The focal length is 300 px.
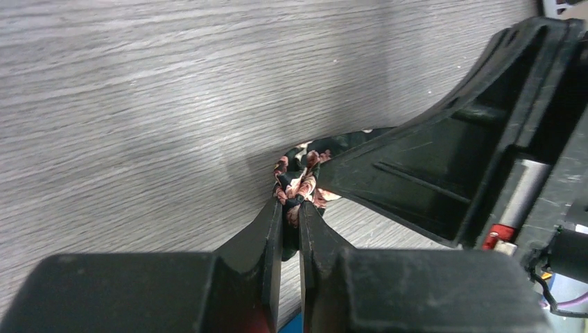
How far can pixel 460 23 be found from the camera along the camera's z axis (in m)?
0.246

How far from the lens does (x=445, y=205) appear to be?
0.488ft

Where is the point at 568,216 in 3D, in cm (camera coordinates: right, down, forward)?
(11.6, 2.1, 12.5)

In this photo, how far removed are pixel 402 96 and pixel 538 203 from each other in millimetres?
126

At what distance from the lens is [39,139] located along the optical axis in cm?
11.4

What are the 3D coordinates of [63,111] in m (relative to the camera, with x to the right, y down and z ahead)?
(-0.091, -0.022, 0.116)

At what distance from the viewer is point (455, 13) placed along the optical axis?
240mm

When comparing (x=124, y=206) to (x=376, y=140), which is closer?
(x=124, y=206)

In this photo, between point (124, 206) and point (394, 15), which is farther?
point (394, 15)

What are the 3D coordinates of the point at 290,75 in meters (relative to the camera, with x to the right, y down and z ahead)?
(-0.002, -0.051, 0.168)

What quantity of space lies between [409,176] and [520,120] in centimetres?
5.0

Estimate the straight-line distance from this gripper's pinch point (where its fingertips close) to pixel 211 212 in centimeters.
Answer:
4.0

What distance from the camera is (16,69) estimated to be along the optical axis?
10.8cm

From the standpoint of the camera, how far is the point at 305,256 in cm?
7.8

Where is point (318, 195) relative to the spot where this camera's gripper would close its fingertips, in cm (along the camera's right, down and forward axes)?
(1.8, -0.2, 2.8)

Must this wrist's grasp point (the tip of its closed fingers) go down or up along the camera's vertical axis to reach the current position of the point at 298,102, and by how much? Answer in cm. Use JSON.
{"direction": "up", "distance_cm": 5.6}

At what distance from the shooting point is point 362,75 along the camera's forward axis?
19.7cm

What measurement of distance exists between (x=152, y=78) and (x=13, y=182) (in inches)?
2.58

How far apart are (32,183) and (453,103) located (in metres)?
0.178

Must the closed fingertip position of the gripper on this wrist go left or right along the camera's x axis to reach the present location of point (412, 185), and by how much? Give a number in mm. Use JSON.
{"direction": "right", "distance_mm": 64}

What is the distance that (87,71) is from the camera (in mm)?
119

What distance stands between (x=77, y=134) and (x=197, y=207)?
60 millimetres

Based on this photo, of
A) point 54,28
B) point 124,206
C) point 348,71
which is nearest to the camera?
point 54,28

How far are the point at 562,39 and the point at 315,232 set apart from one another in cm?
11.4

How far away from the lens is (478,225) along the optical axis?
5.10 inches

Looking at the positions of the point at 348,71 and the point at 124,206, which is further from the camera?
the point at 348,71

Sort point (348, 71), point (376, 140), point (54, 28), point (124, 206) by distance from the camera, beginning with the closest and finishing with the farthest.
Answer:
point (54, 28), point (124, 206), point (376, 140), point (348, 71)
